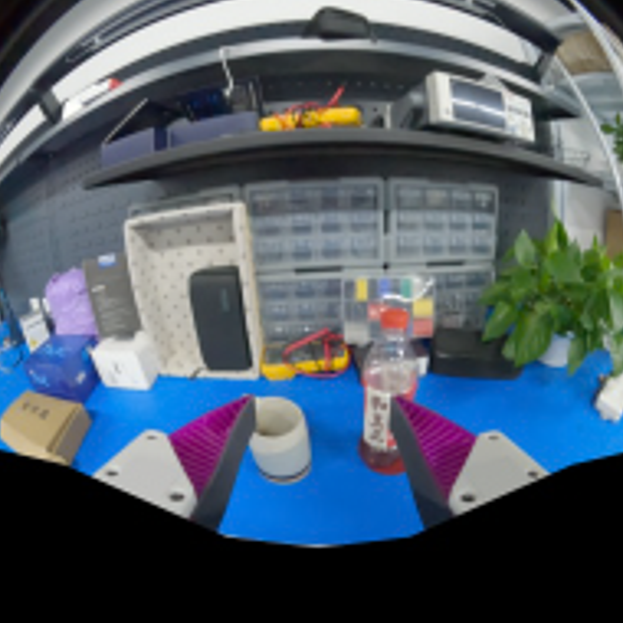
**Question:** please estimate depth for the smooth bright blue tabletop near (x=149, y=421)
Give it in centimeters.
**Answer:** Its depth is about 44.9 centimeters.

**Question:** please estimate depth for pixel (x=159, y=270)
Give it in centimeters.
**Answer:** Its depth is about 56.5 centimeters.

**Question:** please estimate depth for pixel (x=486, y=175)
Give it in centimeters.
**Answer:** Its depth is about 63.7 centimeters.

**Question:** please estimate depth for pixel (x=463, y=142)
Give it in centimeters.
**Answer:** Its depth is about 35.1 centimeters.

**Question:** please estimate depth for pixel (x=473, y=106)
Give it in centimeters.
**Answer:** Its depth is about 28.9 centimeters.

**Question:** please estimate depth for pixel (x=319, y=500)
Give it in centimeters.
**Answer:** Its depth is about 31.7 centimeters.

